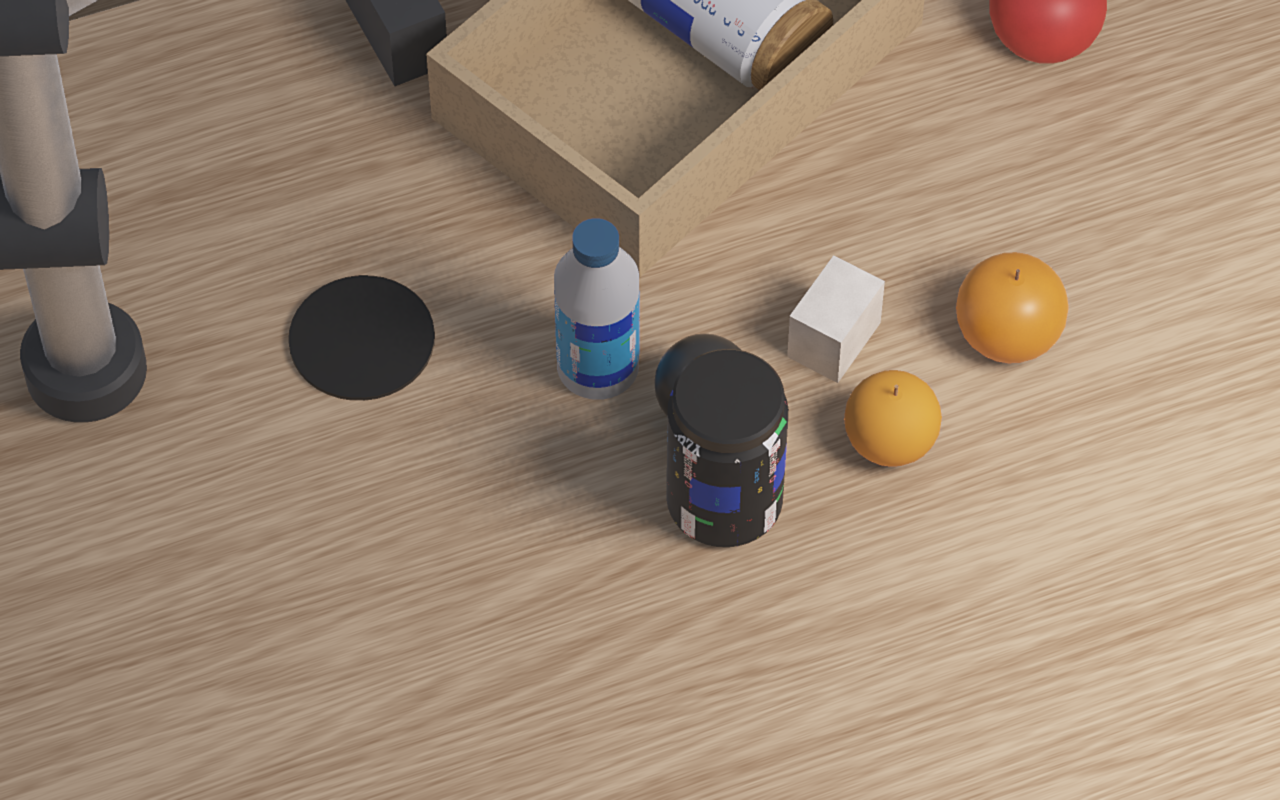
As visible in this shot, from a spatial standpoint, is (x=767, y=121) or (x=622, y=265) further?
(x=767, y=121)

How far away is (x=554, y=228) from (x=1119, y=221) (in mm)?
393

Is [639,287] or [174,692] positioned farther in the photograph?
[639,287]

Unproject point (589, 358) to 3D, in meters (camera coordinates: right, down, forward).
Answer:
(-0.033, -0.027, 2.436)

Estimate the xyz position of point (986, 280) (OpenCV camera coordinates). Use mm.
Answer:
(231, -80, 2452)

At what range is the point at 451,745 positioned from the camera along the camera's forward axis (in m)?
2.34

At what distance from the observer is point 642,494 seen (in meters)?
2.44

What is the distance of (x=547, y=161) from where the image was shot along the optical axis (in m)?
2.52

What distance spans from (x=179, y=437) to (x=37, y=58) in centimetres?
36.2

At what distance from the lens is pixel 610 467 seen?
96.50 inches

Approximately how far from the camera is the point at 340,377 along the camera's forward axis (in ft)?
8.15

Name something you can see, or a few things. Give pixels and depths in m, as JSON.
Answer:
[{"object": "block", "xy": [835, 319], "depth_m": 2.453}, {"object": "jar", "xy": [744, 32], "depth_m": 2.553}]

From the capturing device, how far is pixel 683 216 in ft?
8.29

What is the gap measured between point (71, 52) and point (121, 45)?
0.04 meters

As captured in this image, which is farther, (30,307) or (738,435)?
(30,307)

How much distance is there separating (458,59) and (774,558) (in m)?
0.43

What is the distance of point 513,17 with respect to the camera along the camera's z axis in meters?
2.58

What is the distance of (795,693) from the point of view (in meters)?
2.36
